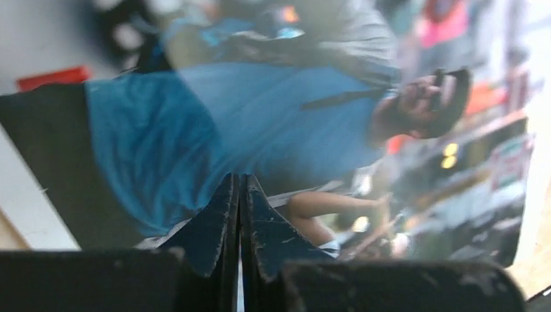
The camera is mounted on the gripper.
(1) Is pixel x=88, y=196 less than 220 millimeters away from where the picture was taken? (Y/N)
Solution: Y.
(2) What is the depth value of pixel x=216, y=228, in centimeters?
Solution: It's roughly 9.1 centimeters from the lens.
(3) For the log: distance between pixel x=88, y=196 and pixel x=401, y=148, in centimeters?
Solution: Close to 15.8 centimeters.
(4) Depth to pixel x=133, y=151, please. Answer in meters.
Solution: Around 0.155 meters.
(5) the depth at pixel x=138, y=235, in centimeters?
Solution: About 17.6 centimeters from the camera.
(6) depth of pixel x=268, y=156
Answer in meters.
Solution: 0.184 meters or so.
